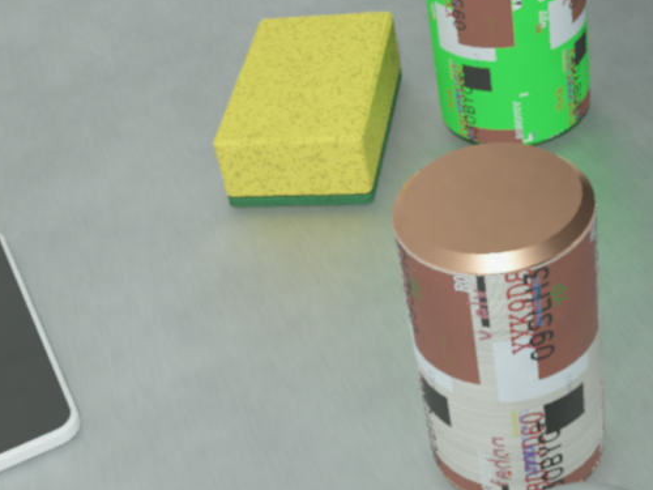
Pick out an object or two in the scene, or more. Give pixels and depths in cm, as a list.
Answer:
- can [504,316]: 41.9 cm

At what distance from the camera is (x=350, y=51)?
2.179 feet

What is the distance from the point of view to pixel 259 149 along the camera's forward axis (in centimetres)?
62.1

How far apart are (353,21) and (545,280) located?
307 mm

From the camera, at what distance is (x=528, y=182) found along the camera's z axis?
16.98 inches

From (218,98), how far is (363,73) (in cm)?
11.2

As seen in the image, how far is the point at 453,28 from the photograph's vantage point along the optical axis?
61.1 cm

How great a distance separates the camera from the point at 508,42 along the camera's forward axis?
603 millimetres

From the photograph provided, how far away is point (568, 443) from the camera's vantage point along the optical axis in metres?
0.465

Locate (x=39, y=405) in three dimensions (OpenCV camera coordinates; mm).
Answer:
(-122, 68, 553)

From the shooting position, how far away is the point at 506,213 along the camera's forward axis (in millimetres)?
421

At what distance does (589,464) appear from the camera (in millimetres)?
481

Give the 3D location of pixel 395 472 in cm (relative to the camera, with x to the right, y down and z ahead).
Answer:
(2.6, 8.8, 50.5)
